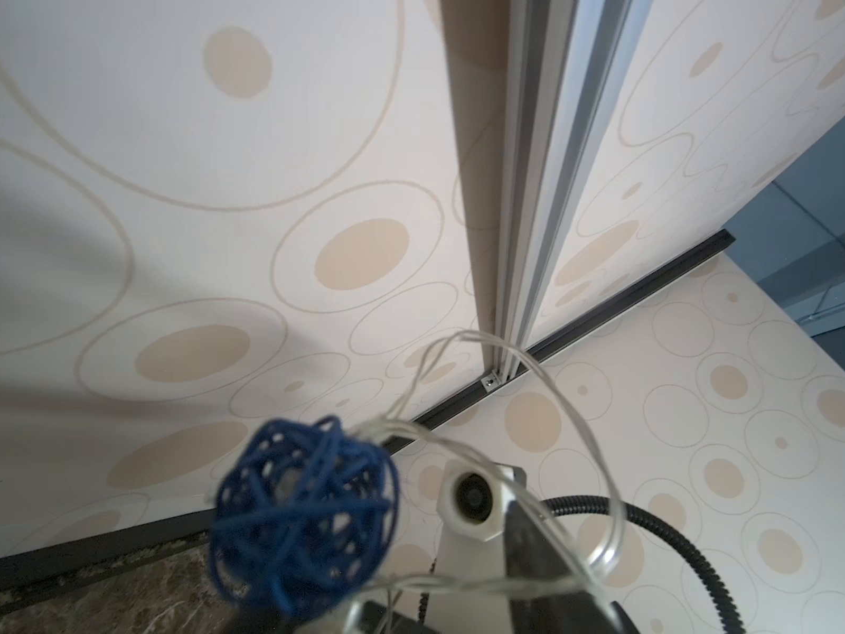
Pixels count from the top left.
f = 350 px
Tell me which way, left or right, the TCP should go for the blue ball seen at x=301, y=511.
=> Left, judging by the image.
